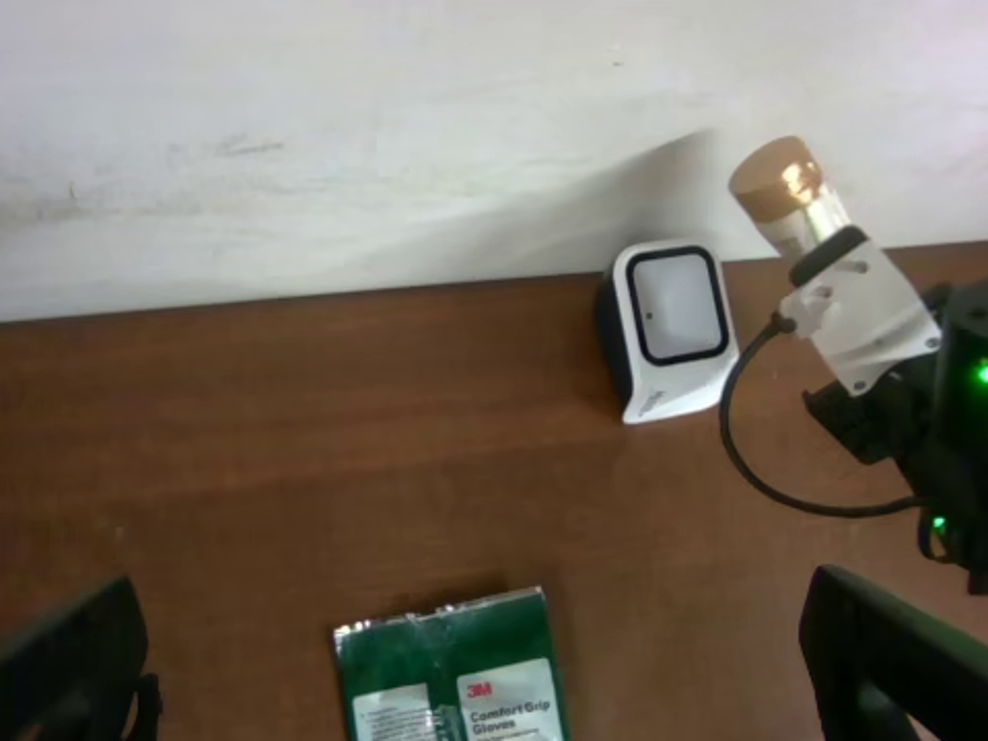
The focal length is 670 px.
the tan cap offset from gripper (L/R):
0.172 m right
the green packet fingertip range:
0.379 m
fingertip plane to the tan cap:
0.328 m
